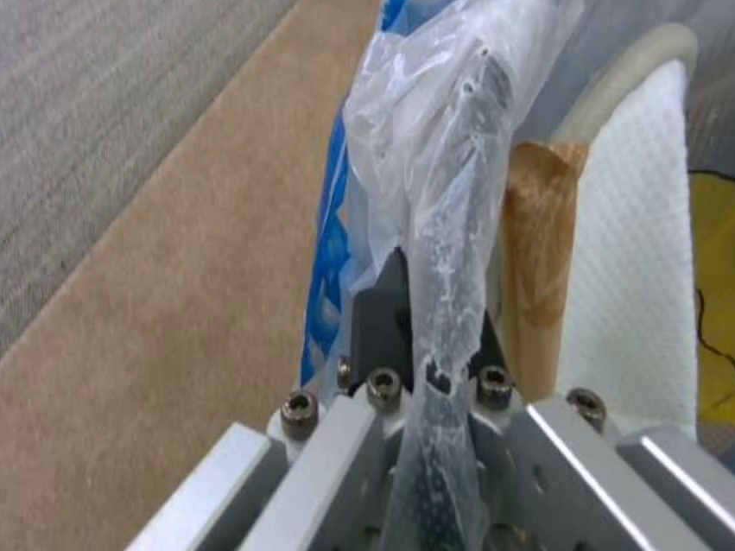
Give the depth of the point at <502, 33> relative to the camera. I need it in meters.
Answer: 0.107 m.
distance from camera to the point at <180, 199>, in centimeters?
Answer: 53.4 cm.
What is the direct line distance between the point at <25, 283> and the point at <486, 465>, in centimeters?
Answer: 53.4 cm.
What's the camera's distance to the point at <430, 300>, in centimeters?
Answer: 10.1 cm.
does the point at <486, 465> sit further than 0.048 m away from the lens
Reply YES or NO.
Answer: YES.
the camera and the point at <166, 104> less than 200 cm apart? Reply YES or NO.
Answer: YES.
